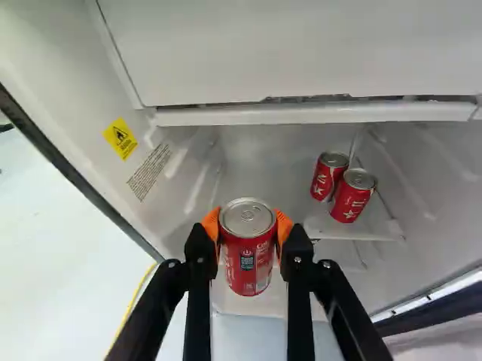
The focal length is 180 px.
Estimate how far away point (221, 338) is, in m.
0.569
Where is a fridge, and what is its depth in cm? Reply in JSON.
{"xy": [176, 109], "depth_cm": 19.7}
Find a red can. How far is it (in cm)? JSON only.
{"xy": [332, 163], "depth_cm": 34.0}
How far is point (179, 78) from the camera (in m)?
0.160
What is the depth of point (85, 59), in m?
0.133
